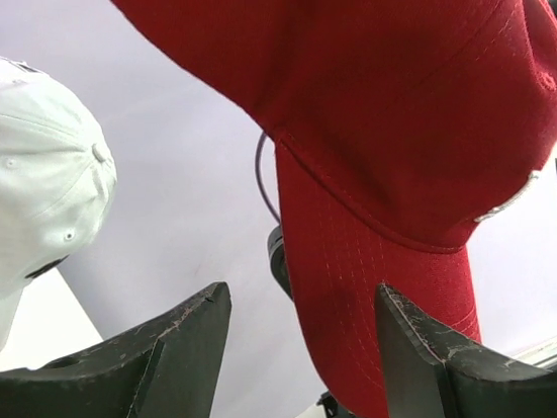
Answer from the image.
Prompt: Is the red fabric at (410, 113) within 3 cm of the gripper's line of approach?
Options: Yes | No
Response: No

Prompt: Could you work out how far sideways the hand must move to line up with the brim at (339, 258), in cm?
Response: 1.5 cm to the right

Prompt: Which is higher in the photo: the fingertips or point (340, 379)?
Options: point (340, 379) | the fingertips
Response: the fingertips

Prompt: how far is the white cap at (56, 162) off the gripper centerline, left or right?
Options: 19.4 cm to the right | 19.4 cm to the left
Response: 19.4 cm to the left

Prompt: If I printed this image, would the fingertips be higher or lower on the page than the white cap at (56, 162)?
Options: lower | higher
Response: lower

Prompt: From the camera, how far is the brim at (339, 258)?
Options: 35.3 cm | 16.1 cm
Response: 16.1 cm

